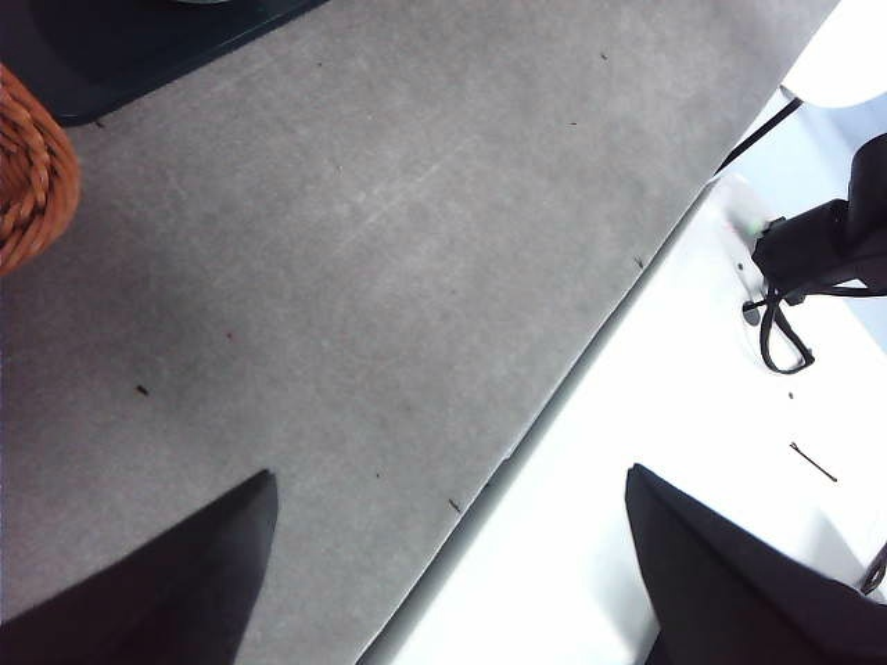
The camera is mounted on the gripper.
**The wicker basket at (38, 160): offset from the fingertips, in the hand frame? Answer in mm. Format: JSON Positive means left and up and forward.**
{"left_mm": 140, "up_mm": 51, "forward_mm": 114}

